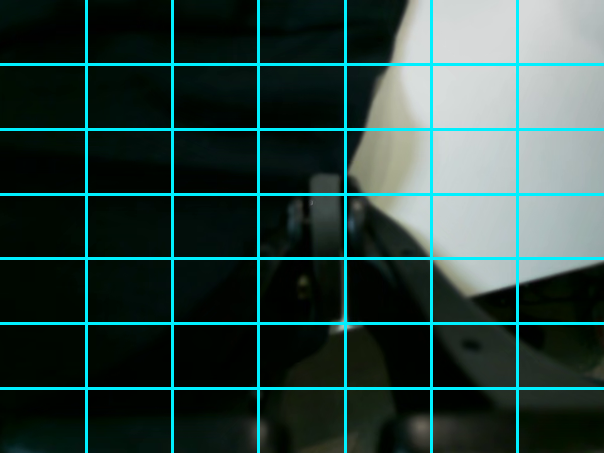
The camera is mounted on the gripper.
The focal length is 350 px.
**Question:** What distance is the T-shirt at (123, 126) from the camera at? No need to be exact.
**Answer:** 13 cm or so.

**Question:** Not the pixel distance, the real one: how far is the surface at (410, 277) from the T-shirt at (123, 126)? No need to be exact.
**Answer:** Roughly 11 cm in a straight line.

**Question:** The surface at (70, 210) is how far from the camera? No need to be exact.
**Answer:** 13 cm or so.

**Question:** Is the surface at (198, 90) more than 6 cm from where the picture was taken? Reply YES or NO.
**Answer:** YES

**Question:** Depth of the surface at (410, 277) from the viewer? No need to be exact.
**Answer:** It's about 7 cm away.

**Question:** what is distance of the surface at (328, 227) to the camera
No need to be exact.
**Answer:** Depth: 10 cm.

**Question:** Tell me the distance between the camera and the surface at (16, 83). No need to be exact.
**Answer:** 13 cm.

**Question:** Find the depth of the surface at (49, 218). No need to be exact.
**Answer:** The depth is 13 cm.

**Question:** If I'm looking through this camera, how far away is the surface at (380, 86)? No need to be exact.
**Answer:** Around 14 cm.

